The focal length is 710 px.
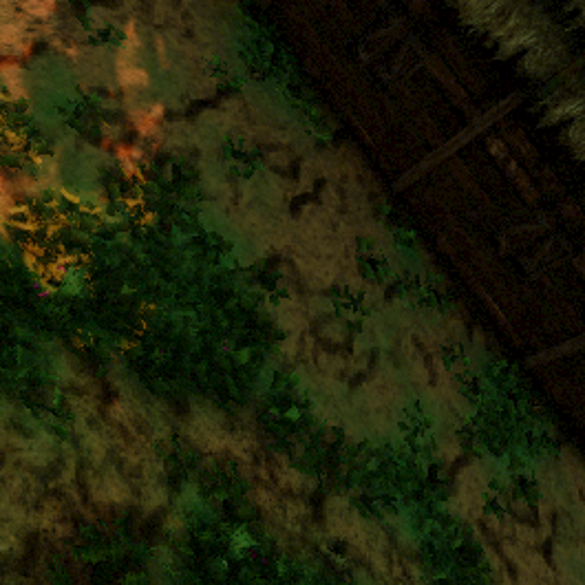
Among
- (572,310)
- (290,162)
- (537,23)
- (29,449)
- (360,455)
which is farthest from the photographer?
(572,310)

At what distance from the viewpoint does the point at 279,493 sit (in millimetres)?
8128

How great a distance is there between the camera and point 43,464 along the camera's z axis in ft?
16.7

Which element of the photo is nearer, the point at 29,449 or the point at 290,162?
the point at 29,449

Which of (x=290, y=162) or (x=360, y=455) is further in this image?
(x=290, y=162)

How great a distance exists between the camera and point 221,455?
7796 millimetres

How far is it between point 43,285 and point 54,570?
3227 mm

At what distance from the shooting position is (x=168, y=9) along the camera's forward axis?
442 inches

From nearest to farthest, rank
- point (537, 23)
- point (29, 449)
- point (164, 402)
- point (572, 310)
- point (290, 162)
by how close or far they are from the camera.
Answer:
point (29, 449), point (164, 402), point (537, 23), point (290, 162), point (572, 310)

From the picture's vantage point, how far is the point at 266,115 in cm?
1161

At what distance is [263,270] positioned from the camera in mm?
10043

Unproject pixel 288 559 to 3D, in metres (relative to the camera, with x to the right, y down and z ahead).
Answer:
(-0.07, 2.70, 7.02)

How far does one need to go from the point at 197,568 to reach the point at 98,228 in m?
4.43

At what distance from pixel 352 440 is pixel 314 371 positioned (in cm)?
107

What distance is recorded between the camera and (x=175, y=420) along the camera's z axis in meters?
7.61

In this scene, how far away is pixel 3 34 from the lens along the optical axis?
897 centimetres

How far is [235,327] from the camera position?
9.14 metres

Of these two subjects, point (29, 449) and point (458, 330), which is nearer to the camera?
point (29, 449)

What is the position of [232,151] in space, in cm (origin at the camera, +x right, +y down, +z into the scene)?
(-93, -211, 1067)

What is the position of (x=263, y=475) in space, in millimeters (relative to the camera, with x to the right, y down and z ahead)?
(-361, 2143, 8148)

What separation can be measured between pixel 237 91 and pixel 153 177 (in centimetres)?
270

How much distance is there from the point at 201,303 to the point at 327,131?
4.84 m

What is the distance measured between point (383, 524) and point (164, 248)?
4568mm
